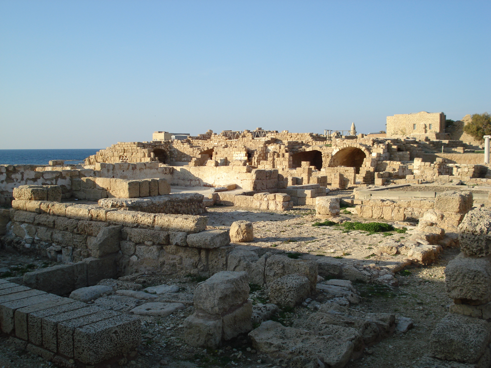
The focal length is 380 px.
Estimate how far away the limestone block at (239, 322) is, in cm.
362.3
